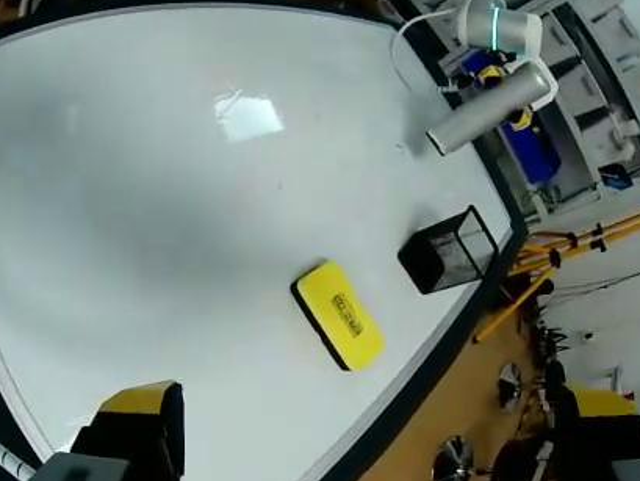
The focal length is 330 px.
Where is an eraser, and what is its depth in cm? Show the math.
Pixel: (335, 315)
Edges: (309, 269), (370, 364)
Span in pixels = sqrt((370 - 309)**2 + (364 - 269)**2) = 113 px
Actual span ~ 11.4 cm
Depth = focal length * actual span / span in pixels = 330 * 11.4 / 113 = 33.3 cm
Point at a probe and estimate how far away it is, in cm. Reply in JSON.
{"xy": [481, 116], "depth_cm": 39.6}
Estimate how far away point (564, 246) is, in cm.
192.1
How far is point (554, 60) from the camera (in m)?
1.49
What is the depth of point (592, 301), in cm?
224.5
